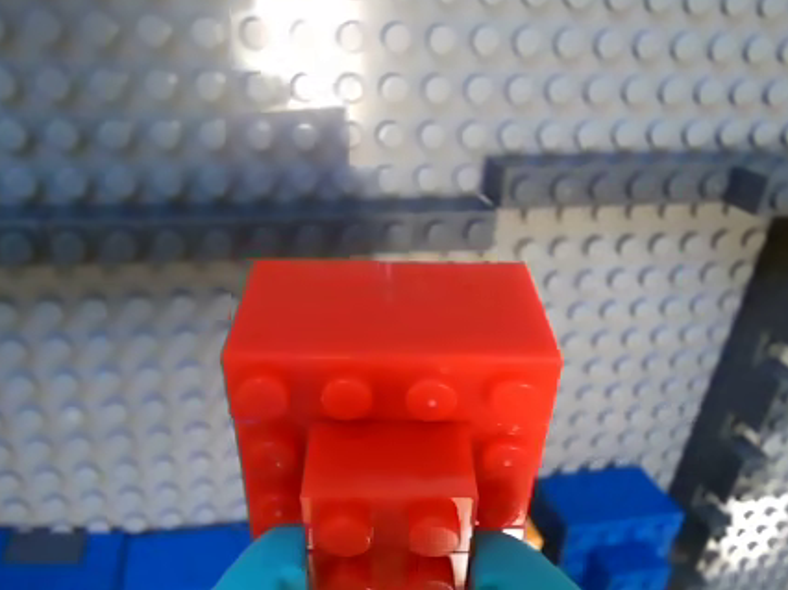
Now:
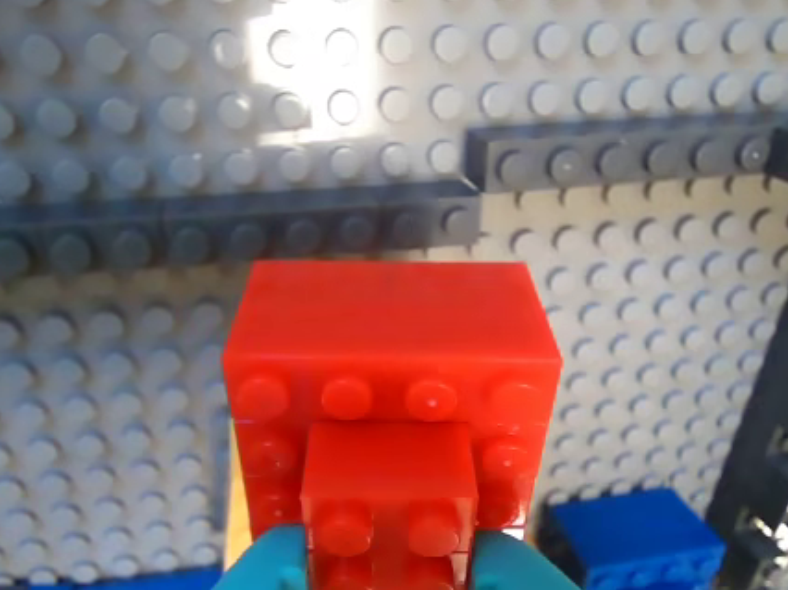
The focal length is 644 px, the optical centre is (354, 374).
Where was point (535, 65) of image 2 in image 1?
[544, 108]
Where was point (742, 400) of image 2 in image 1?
[701, 392]
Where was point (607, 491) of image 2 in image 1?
[585, 466]
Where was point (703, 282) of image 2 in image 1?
[671, 289]
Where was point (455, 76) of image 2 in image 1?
[478, 112]
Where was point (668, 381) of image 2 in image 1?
[639, 373]
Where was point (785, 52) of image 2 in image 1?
[744, 104]
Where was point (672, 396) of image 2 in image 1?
[642, 386]
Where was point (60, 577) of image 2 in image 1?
[113, 527]
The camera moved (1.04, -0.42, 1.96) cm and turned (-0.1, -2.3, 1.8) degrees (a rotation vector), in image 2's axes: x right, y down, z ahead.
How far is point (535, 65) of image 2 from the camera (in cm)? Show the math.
Match in image 1: (544, 108)
Lens distortion: small
Without the rotation = (544, 108) rotated by (0.1, 2.3, -1.8) degrees = (564, 97)
Disparity in y = 97 - 65 = 32 px
Pixels from centre = 97 - 374 = -277 px
Depth = (focal length * move down - pixels from centre * move ahead) / disparity = (644 * (-0.42) - (-277) * 1.96) / 32 = (-270.48 - (-542.92)) / 32 = 272.44 / 32 = 8.5 cm
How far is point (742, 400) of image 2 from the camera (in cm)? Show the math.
Match in image 1: (701, 392)
Lens distortion: small
Without the rotation = (701, 392) rotated by (0.1, 2.3, -1.8) degrees = (735, 380)
Disparity in y = 380 - 400 = -20 px
Pixels from centre = 380 - 374 = 6 px
Depth = (focal length * move down - pixels from centre * move ahead) / disparity = (644 * (-0.42) - 6 * 1.96) / (-20) = (-270.48 - 11.76) / (-20) = -282.24 / (-20) = 14.1 cm
